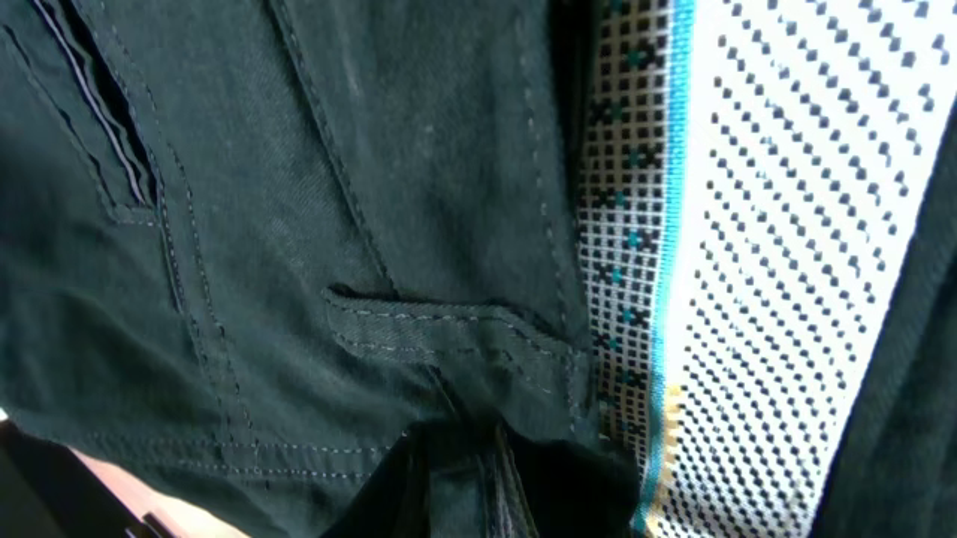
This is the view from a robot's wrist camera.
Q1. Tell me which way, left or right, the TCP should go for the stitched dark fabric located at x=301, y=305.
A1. left

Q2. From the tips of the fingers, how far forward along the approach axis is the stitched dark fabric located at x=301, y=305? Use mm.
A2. 28

